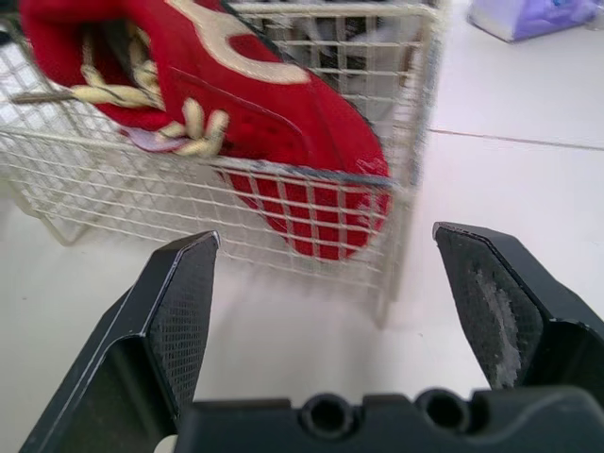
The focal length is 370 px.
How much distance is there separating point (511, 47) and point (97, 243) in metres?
0.495

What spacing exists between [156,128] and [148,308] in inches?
3.72

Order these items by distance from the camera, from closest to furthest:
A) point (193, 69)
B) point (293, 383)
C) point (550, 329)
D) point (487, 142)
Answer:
1. point (550, 329)
2. point (193, 69)
3. point (293, 383)
4. point (487, 142)

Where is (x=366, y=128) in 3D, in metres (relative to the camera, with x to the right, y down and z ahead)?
(0.026, -0.042, 0.157)

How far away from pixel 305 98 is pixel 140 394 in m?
0.114

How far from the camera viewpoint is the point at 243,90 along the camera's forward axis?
13.3 cm

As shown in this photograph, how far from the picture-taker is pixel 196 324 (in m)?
0.083

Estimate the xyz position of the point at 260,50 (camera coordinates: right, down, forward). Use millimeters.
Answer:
(-18, -68, 141)

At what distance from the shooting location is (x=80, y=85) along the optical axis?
0.142 meters

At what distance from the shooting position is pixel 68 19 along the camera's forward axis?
0.124 meters

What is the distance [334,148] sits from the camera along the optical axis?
147 mm

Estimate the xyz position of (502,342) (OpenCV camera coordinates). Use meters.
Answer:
(0.038, 0.023, 0.072)

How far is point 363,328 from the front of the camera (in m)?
0.211

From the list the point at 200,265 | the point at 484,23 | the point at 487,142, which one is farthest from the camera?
the point at 484,23

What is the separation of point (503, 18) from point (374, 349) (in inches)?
17.97

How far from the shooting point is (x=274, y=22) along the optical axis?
0.561 feet

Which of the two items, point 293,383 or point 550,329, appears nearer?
point 550,329

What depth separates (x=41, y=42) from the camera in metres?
0.129

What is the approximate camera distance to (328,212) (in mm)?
161

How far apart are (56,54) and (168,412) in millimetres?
134

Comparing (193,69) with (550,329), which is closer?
(550,329)

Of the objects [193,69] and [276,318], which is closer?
[193,69]
